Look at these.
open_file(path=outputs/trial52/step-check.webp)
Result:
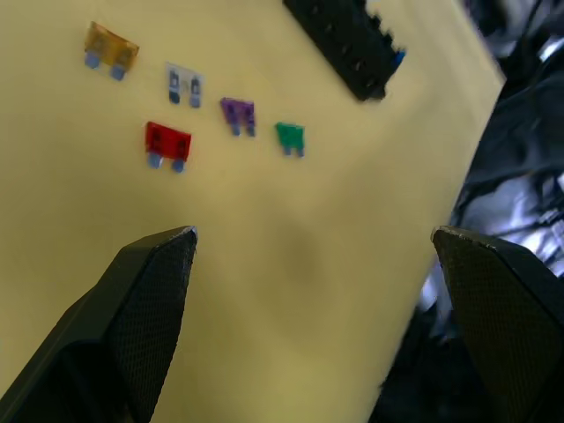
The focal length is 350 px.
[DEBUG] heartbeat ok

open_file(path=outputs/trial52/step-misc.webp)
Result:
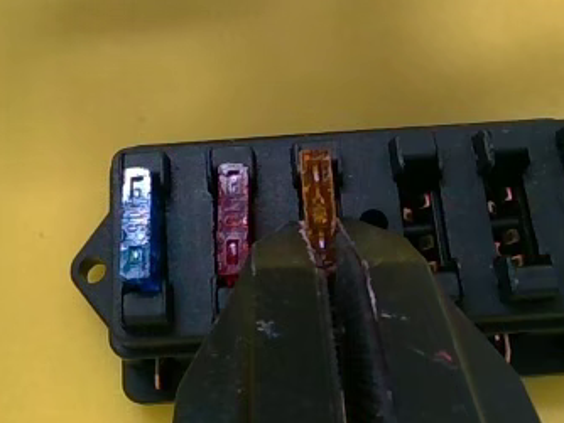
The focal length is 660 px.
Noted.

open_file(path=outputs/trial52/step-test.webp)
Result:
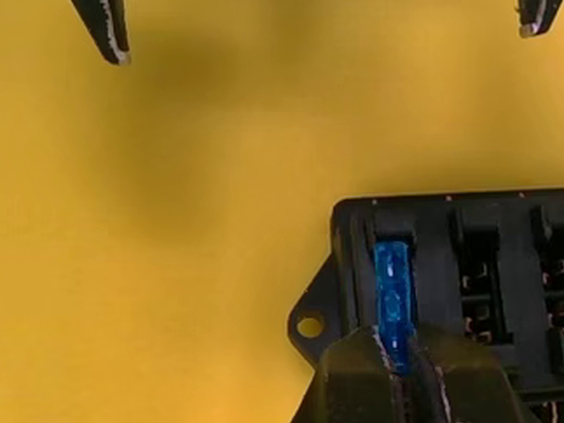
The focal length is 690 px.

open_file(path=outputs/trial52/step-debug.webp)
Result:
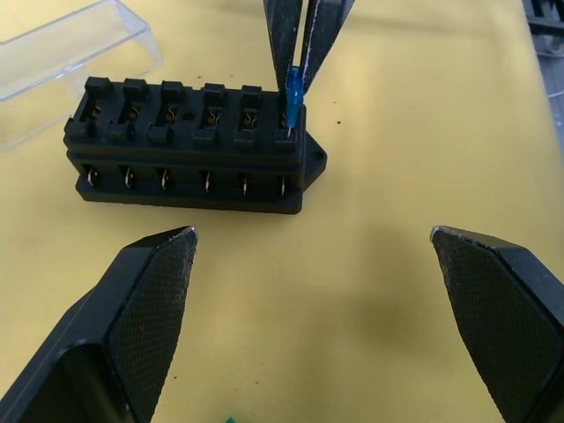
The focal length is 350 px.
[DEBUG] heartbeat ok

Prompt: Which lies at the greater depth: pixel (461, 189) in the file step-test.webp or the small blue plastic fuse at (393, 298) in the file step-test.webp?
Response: Pixel (461, 189) in the file step-test.webp

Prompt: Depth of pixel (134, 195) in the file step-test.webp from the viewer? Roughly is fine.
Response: ~0.15m

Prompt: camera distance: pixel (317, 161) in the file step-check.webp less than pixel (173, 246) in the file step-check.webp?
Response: No

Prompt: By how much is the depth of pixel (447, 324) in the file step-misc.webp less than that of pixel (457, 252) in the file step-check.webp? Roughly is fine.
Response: 0.02m

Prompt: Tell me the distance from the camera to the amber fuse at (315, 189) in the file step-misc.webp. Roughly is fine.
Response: ~0.11m

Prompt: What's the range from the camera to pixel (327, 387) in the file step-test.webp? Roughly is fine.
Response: ~0.07m

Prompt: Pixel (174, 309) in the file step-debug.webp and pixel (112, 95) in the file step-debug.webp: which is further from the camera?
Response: Pixel (112, 95) in the file step-debug.webp

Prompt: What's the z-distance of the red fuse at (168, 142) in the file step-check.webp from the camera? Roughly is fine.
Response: ~0.15m

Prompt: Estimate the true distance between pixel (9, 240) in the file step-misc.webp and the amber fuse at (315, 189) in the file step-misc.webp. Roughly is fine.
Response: ~0.07m

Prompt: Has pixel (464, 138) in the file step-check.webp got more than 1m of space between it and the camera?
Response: No

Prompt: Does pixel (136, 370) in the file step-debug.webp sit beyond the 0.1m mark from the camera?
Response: No

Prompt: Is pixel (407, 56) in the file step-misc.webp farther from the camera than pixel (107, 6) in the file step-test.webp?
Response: Yes

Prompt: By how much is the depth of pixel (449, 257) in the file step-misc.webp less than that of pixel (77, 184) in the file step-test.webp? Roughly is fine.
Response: 0.04m

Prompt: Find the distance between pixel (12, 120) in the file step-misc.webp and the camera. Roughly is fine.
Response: ~0.14m

